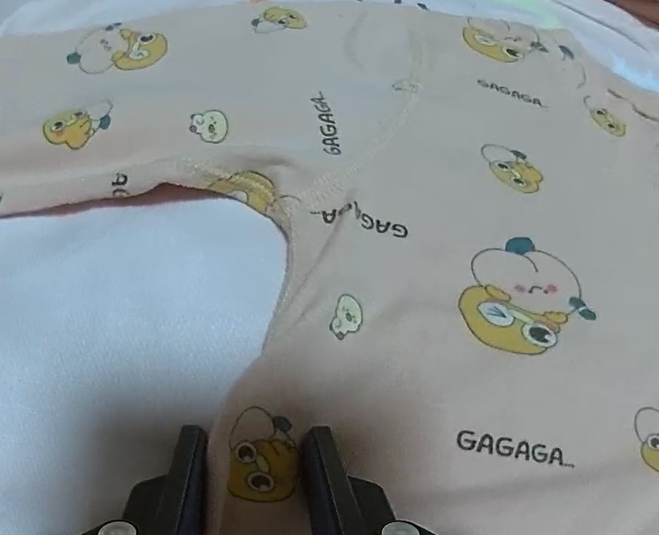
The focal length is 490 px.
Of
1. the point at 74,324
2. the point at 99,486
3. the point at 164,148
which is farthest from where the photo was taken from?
the point at 164,148

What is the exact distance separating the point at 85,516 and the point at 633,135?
0.900ft

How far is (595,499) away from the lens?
109 millimetres

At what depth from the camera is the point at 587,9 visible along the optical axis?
299mm

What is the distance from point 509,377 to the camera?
0.128 meters

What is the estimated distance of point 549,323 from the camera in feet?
0.460

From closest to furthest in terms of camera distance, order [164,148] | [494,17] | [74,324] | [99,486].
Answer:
[99,486] < [74,324] < [164,148] < [494,17]

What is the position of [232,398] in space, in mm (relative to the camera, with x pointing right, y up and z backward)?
(-23, -31, -113)

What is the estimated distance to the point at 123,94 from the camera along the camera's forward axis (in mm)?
173

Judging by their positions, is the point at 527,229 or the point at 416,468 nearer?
the point at 416,468

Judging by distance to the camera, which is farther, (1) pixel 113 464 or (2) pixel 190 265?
(2) pixel 190 265

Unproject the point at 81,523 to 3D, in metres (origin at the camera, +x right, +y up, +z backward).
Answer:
(-0.056, -0.059, -0.092)

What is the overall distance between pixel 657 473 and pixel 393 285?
0.101 meters

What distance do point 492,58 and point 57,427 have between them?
241mm

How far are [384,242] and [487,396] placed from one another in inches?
2.13

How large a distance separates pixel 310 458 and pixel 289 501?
12mm

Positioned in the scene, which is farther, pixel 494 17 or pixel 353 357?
pixel 494 17

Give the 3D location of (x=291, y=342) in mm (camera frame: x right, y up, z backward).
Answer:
(-10, -19, -125)

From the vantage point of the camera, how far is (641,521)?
0.105 metres

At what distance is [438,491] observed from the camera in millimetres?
107

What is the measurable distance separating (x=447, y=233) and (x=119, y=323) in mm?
102

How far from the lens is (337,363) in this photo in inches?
4.84

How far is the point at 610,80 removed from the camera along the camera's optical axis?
24.0cm
